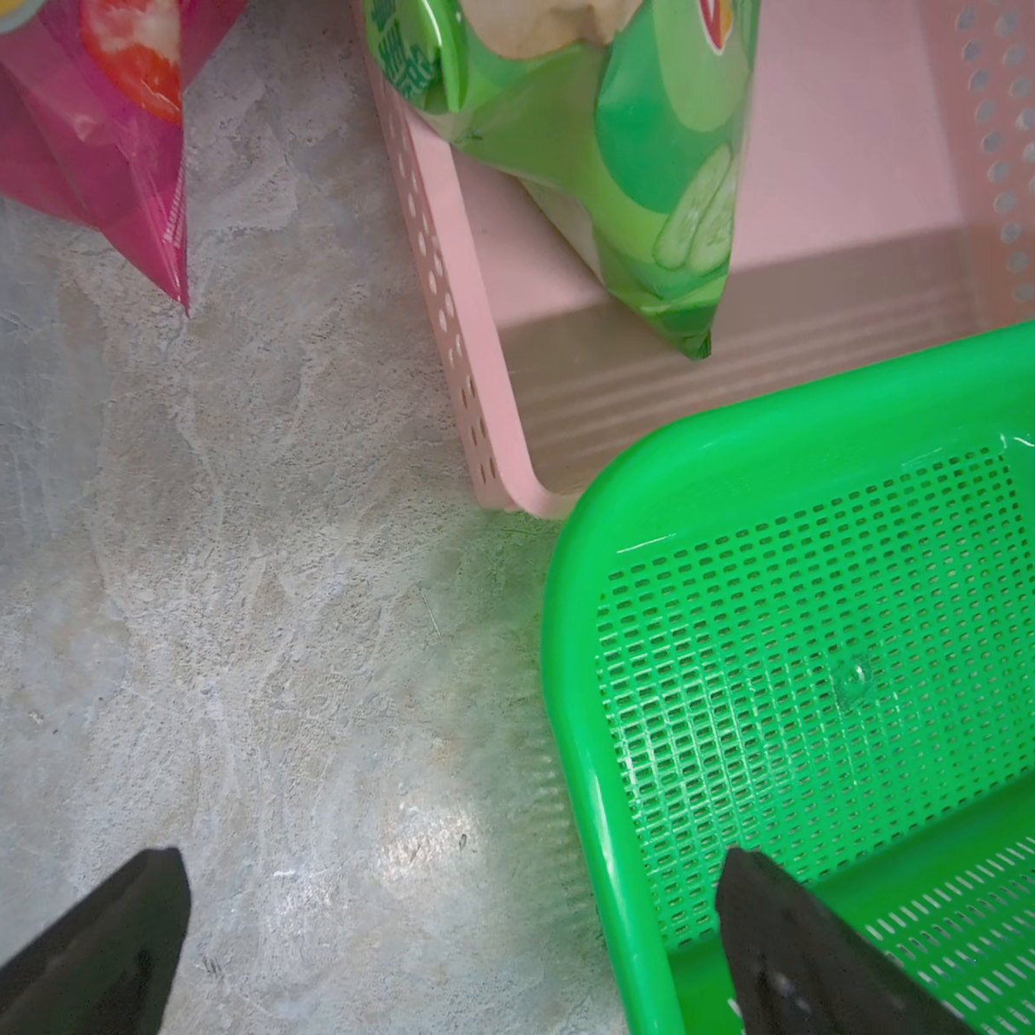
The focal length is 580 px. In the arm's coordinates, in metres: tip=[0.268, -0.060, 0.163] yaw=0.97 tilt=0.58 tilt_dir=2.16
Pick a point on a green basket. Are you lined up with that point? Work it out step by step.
Green basket: pixel (923, 641)
Spot straight below the gripper: (374, 690)
Error right in the image ≈ 0.283 m
Error up in the image ≈ 0.011 m
Image right, in the arm's axes = (cos(yaw), sin(yaw)) = (cos(0.97), sin(0.97)) = (0.565, 0.825)
Image up, in the arm's axes = (-sin(yaw), cos(yaw)) = (-0.825, 0.565)
Move = error right * image right + error up * image up = 0.283 * (0.565, 0.825) + 0.011 * (-0.825, 0.565) = (0.151, 0.240) m
Goal = tip + move = (0.268, -0.060) + (0.151, 0.240) = (0.419, 0.180) m
Distance to move = sqrt(0.151^2 + 0.240^2) = 0.284 m
Lined up (within 0.02 m)? 0.284 >= 0.02, so no
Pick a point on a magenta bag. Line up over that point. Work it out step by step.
Magenta bag: pixel (32, 91)
Spot straight below the gripper: (374, 690)
Error right in the image ≈ -0.092 m
Error up in the image ≈ 0.156 m
Image right, in the arm's axes = (cos(yaw), sin(yaw)) = (cos(0.97), sin(0.97)) = (0.565, 0.825)
Image up, in the arm's axes = (-sin(yaw), cos(yaw)) = (-0.825, 0.565)
Move = error right * image right + error up * image up = -0.092 * (0.565, 0.825) + 0.156 * (-0.825, 0.565) = (-0.181, 0.012) m
Goal = tip + move = (0.268, -0.060) + (-0.181, 0.012) = (0.087, -0.048) m
Distance to move = sqrt((-0.181)^2 + 0.012^2) = 0.181 m
Lined up to begin with (within 0.02 m)? 0.181 >= 0.02, so no
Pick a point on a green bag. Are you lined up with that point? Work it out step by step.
Green bag: pixel (595, 95)
Spot straight below the gripper: (374, 690)
Error right in the image ≈ 0.040 m
Error up in the image ≈ 0.151 m
Image right, in the arm's axes = (cos(yaw), sin(yaw)) = (cos(0.97), sin(0.97)) = (0.565, 0.825)
Image up, in the arm's axes = (-sin(yaw), cos(yaw)) = (-0.825, 0.565)
Move = error right * image right + error up * image up = 0.040 * (0.565, 0.825) + 0.151 * (-0.825, 0.565) = (-0.102, 0.118) m
Goal = tip + move = (0.268, -0.060) + (-0.102, 0.118) = (0.166, 0.058) m
Distance to move = sqrt((-0.102)^2 + 0.118^2) = 0.156 m
Lined up (within 0.02 m)? 0.156 >= 0.02, so no
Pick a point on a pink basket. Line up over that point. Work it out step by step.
Pink basket: pixel (935, 221)
Spot straight below the gripper: (374, 690)
Error right in the image ≈ 0.304 m
Error up in the image ≈ 0.224 m
Image right, in the arm's axes = (cos(yaw), sin(yaw)) = (cos(0.97), sin(0.97)) = (0.565, 0.825)
Image up, in the arm's axes = (-sin(yaw), cos(yaw)) = (-0.825, 0.565)
Move = error right * image right + error up * image up = 0.304 * (0.565, 0.825) + 0.224 * (-0.825, 0.565) = (-0.013, 0.377) m
Goal = tip + move = (0.268, -0.060) + (-0.013, 0.377) = (0.255, 0.317) m
Distance to move = sqrt((-0.013)^2 + 0.377^2) = 0.377 m
Lined up to begin with (within 0.02 m)? 0.377 >= 0.02, so no
